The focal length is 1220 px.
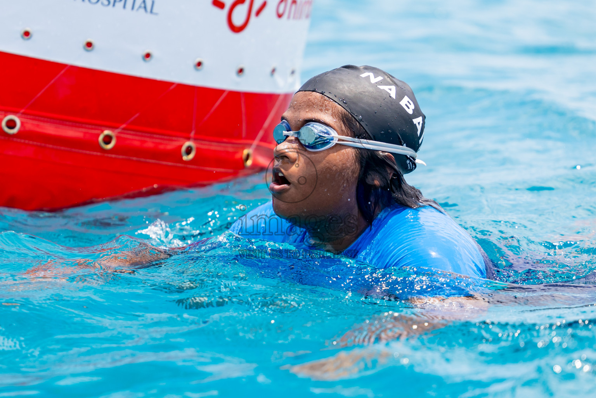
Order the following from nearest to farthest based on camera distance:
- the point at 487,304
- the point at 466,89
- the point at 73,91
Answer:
the point at 487,304 → the point at 73,91 → the point at 466,89

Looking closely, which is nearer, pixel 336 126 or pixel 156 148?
pixel 336 126

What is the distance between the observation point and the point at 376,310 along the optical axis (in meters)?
5.54

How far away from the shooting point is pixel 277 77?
11.0 metres

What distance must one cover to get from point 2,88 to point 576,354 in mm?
5242

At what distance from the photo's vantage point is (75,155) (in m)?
9.30

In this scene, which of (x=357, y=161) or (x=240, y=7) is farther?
(x=240, y=7)

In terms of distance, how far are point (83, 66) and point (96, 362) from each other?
4444 millimetres

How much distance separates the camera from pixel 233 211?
9.94m

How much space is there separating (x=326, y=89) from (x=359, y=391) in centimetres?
218

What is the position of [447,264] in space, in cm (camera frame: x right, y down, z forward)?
(67, 29, 545)

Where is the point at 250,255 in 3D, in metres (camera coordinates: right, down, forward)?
(-0.27, 0.32, 6.95)

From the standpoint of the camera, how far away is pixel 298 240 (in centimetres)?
704

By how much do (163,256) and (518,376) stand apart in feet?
9.46

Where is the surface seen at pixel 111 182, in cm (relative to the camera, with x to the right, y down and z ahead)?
(-148, -13, 967)

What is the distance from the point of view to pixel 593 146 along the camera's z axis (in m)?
13.5

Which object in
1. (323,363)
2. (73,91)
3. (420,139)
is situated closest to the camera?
(323,363)

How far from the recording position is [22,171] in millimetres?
9172

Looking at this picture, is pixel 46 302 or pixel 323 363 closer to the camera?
pixel 323 363

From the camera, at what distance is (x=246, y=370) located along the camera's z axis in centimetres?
484

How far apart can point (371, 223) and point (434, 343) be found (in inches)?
59.7

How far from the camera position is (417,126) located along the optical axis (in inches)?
264

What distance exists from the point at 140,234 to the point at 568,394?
489cm
